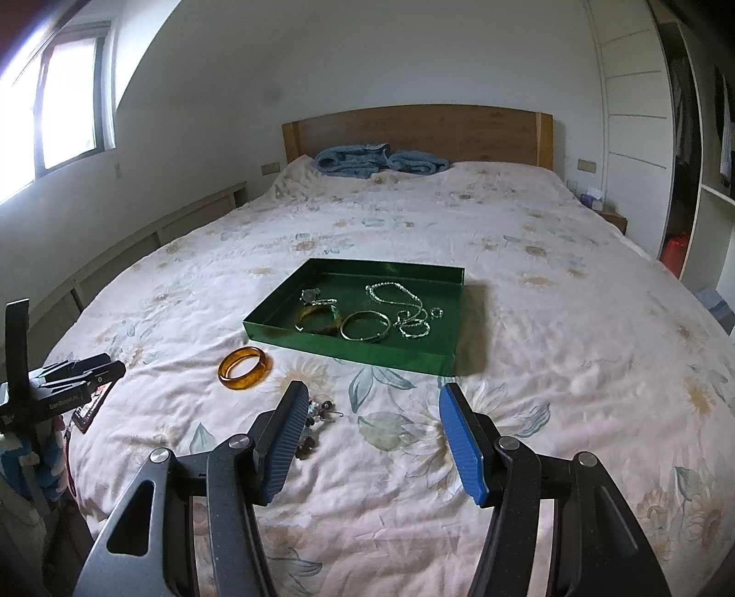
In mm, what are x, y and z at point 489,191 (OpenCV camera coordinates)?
(525, -558, 1138)

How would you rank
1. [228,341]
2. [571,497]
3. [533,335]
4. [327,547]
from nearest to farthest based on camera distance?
[571,497] < [327,547] < [533,335] < [228,341]

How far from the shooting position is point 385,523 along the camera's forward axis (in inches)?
7.34

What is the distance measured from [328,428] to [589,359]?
0.336 meters

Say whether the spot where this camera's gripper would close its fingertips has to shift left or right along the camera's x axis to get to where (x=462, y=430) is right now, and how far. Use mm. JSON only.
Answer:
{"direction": "right", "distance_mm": 28}

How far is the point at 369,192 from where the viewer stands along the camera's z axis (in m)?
1.258

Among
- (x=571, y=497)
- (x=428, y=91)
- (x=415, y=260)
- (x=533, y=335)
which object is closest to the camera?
(x=571, y=497)

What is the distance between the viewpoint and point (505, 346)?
338 millimetres

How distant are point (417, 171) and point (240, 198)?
4.835 ft

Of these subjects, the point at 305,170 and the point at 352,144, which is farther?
the point at 352,144

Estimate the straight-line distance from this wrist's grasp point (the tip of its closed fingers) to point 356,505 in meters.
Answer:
0.148

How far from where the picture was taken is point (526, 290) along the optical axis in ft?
1.441

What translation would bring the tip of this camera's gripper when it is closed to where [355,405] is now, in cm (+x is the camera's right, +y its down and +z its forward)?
(-2.1, 6.3, 16.5)

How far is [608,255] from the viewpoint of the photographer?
54.7 centimetres

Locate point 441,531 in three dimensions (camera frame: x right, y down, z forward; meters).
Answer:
(0.054, 0.177, 0.175)

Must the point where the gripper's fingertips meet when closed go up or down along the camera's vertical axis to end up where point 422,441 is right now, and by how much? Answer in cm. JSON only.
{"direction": "down", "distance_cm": 8.6}

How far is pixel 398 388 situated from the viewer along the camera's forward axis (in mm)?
308

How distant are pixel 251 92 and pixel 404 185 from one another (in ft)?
5.144

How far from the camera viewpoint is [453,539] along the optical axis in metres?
0.167

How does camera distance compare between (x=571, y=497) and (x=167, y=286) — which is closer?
(x=571, y=497)

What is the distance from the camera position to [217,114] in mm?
1480

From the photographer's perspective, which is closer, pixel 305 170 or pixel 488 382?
pixel 488 382

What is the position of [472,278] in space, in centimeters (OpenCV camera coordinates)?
(17.7, -6.3, 48.9)

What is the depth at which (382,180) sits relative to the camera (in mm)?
1411

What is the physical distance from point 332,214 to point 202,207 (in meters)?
1.273

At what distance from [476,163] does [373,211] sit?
0.891 m

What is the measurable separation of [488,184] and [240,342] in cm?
129.1
